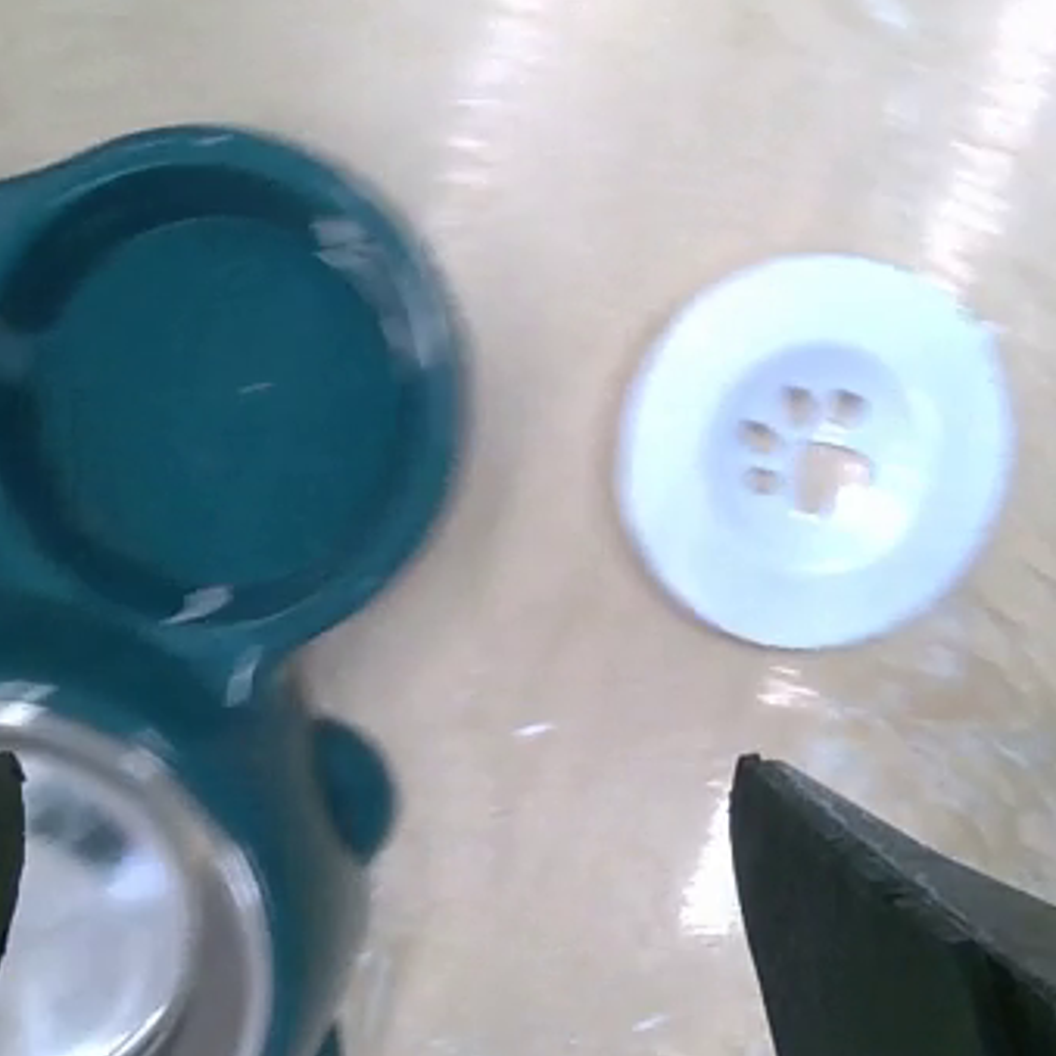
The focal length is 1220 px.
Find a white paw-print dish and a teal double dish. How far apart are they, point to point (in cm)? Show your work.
White paw-print dish: pixel (817, 434), depth ~ 28.7 cm
Teal double dish: pixel (160, 356), depth ~ 28.4 cm
Gap in the image plane ~ 15.6 cm
Depth gap = 28.7 - 28.4 = 0.3 cm
Distance = sqrt(gap in the image plane**2 + depth gap**2) = sqrt(15.6**2 + 0.3**2) = 15.6 cm
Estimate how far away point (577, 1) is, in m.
0.279
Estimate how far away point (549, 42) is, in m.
0.281
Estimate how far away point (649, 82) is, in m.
0.281
